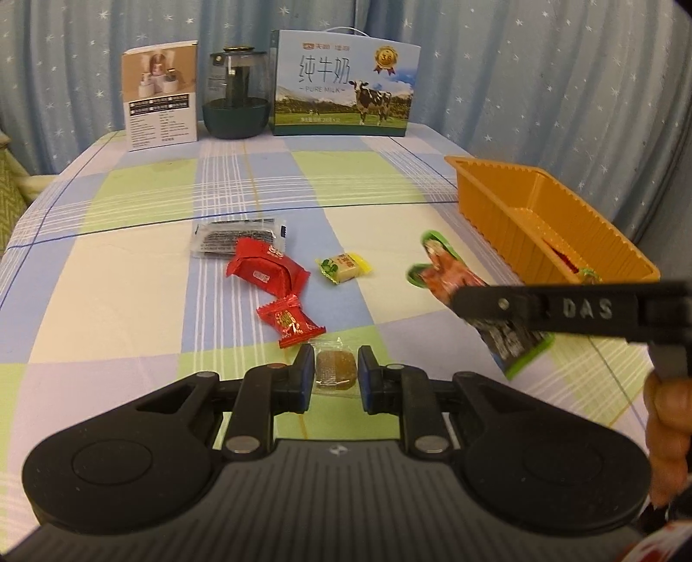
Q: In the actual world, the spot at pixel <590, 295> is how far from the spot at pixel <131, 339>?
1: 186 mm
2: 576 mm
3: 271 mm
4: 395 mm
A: 3
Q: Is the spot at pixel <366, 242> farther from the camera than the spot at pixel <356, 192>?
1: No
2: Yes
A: 1
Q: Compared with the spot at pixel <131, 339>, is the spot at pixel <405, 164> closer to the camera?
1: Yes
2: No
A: 2
